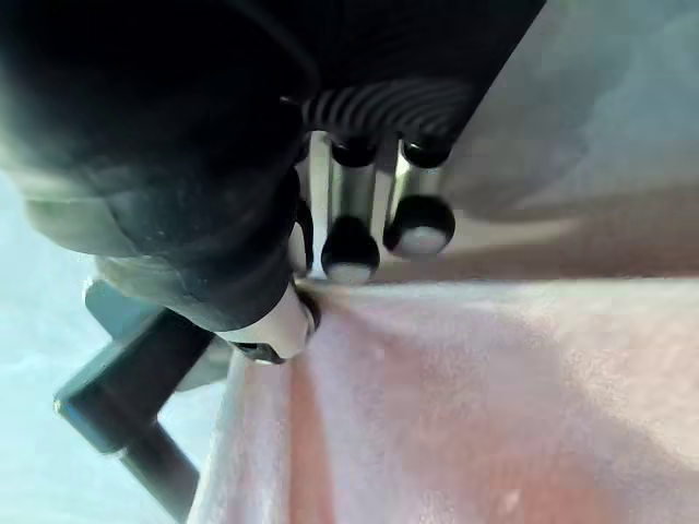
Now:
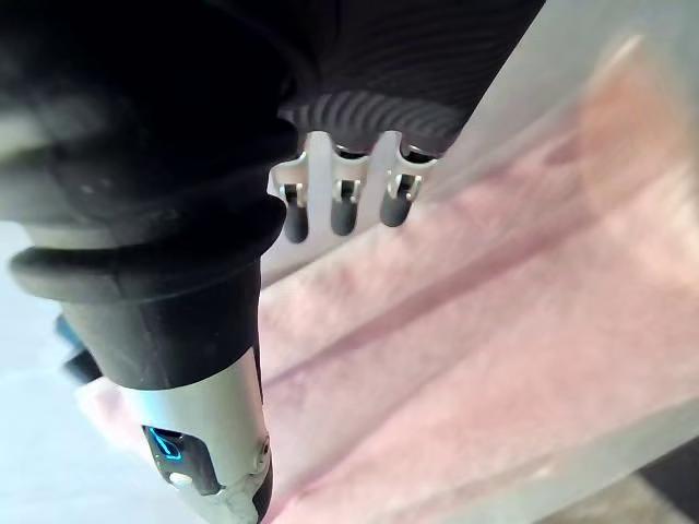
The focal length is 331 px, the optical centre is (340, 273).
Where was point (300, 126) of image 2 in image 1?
on the gripper
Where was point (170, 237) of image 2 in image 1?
on the gripper
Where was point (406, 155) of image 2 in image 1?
on the gripper
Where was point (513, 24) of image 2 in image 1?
on the gripper
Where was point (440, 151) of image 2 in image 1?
on the gripper
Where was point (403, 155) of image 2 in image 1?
on the gripper
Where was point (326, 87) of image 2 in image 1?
on the gripper
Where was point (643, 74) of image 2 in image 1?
out of view
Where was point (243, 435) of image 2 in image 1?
on the gripper
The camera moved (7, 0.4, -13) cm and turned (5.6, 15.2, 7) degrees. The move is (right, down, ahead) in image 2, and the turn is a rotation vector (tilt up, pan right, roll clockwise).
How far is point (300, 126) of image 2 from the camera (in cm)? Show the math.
Same point in image 1: it moves with the camera, so can't triangulate
Depth by eye ~ 8.3 cm
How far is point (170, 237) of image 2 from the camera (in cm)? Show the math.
Same point in image 1: it moves with the camera, so can't triangulate
Depth by eye ~ 5.2 cm
